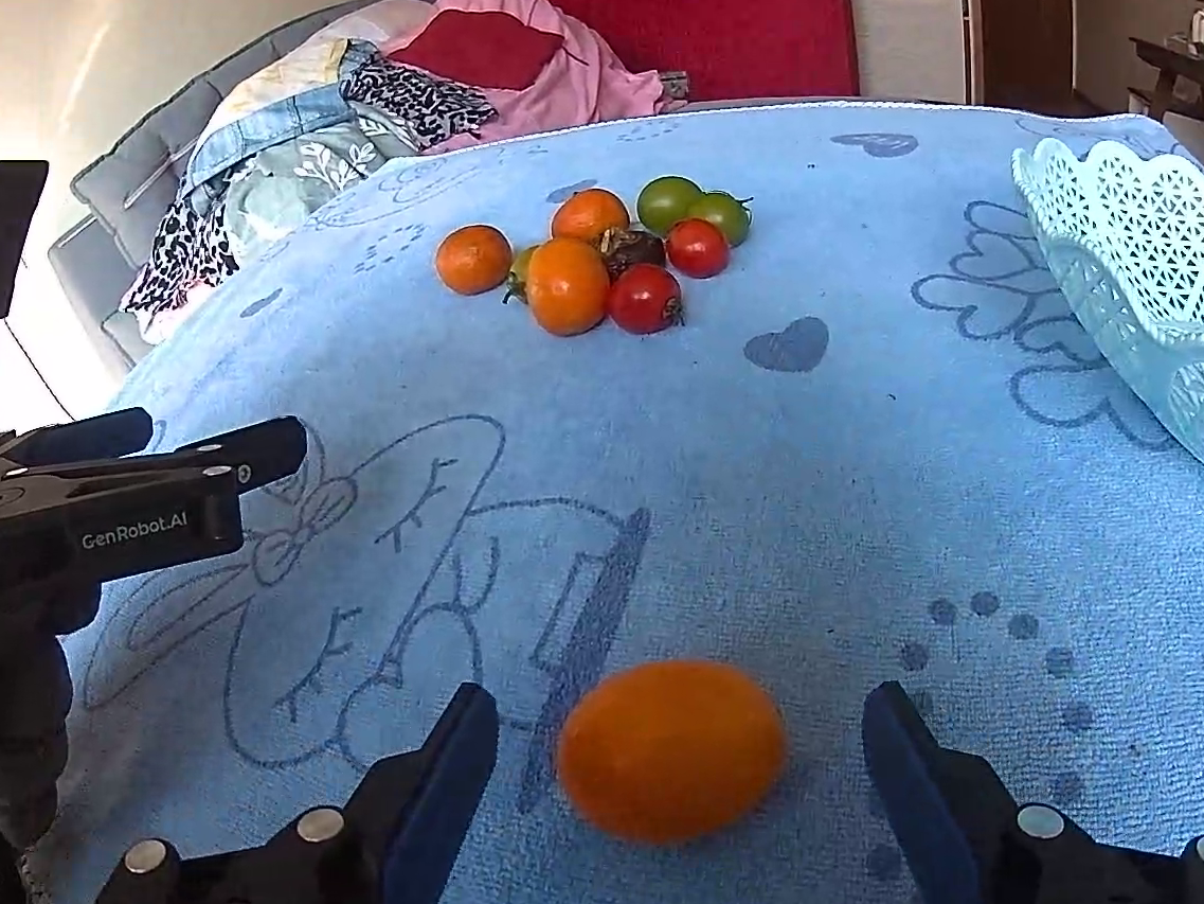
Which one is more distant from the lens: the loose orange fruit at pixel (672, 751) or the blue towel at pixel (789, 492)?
That would be the blue towel.
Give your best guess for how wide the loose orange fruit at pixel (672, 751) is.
I'd put it at 45 mm.
